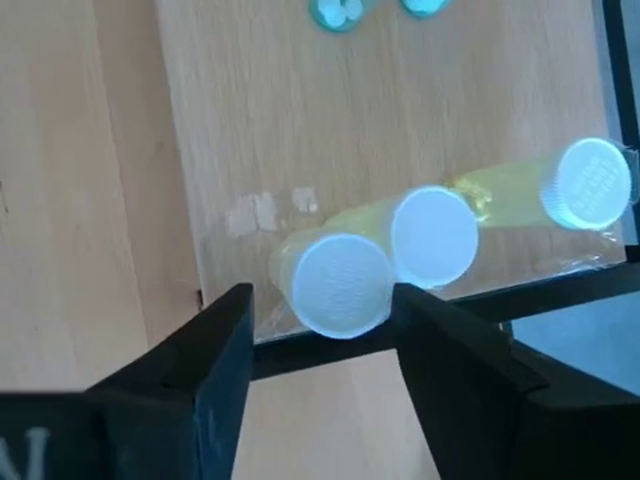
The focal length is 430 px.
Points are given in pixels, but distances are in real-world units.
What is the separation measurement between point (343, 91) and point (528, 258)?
0.359 feet

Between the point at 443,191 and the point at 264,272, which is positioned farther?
the point at 264,272

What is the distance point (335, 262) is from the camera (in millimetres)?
109

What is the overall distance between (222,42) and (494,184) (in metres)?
0.12

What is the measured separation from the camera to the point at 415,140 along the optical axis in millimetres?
186

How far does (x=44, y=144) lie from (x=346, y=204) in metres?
0.22

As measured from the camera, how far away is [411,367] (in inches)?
3.74

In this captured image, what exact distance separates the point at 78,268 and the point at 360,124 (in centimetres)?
21.4

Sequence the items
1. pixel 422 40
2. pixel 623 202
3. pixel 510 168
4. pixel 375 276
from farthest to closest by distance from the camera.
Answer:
pixel 422 40, pixel 510 168, pixel 623 202, pixel 375 276

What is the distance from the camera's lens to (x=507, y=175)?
16.0 cm

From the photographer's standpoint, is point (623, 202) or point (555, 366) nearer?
point (555, 366)

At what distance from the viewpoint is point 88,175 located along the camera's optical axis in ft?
0.91

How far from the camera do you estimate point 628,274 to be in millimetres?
182

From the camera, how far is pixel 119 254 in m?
0.28

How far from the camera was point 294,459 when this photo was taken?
1.057 ft

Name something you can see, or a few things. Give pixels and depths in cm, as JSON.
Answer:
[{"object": "shelf", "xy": [239, 122], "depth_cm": 16.3}, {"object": "yellowish bottle", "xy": [340, 283], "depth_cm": 11.0}]

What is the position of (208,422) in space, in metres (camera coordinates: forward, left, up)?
(0.069, 0.018, -0.030)

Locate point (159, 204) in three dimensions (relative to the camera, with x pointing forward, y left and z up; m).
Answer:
(0.292, 0.113, 0.025)
